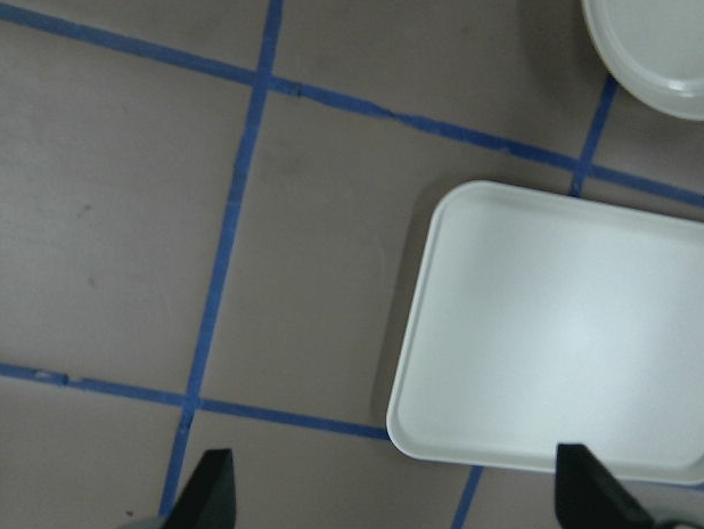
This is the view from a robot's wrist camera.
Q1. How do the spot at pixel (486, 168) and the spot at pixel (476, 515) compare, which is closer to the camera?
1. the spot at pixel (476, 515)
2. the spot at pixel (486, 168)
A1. 2. the spot at pixel (486, 168)

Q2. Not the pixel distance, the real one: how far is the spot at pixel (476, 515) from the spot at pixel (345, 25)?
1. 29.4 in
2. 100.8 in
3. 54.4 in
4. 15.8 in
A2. 4. 15.8 in

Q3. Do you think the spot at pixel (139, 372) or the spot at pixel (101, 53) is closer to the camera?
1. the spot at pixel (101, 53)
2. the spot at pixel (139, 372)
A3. 1. the spot at pixel (101, 53)

